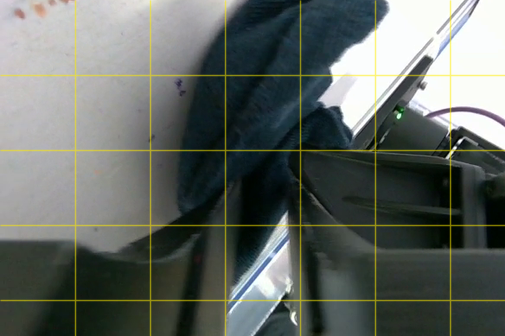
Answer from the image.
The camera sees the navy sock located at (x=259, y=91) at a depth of 10cm.
